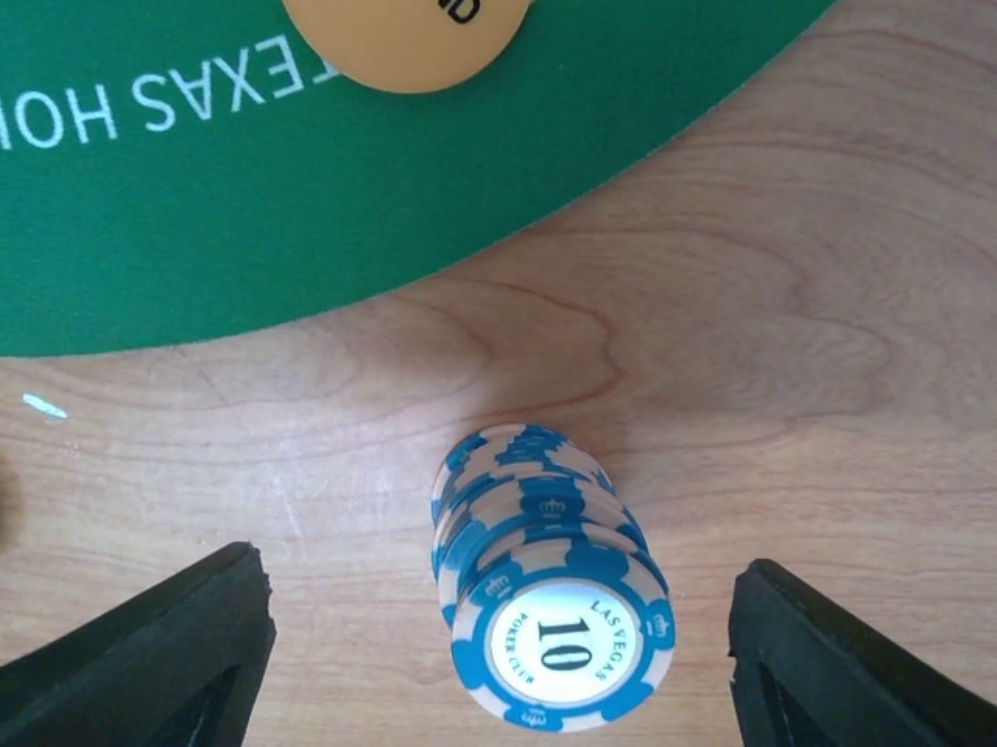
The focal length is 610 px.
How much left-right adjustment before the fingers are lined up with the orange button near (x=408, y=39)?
left by 1.9 cm
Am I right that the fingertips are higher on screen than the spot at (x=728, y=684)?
yes
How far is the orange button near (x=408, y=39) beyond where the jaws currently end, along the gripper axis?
5.8 cm
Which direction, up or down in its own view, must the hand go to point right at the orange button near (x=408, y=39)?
up
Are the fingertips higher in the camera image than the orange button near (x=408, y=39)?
no
